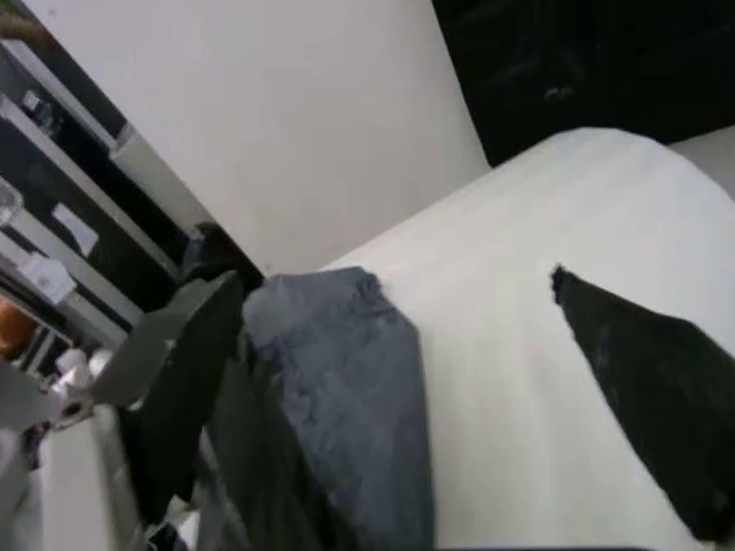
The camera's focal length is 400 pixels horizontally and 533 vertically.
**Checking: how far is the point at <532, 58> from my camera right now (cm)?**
Close to 42.5 centimeters.

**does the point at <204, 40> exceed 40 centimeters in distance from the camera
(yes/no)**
Yes.

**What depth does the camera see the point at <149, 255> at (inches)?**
The point at <149, 255> sits about 44.5 inches away.

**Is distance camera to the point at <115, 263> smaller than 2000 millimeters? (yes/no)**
Yes.

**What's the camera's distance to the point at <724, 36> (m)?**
The point at <724, 36> sits about 0.359 meters away.

